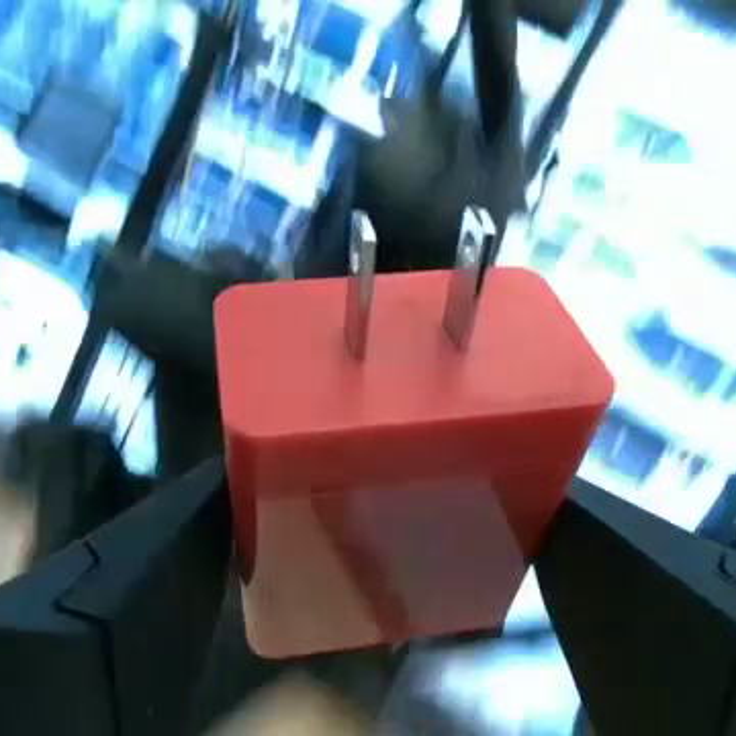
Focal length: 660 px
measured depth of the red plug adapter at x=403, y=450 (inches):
3
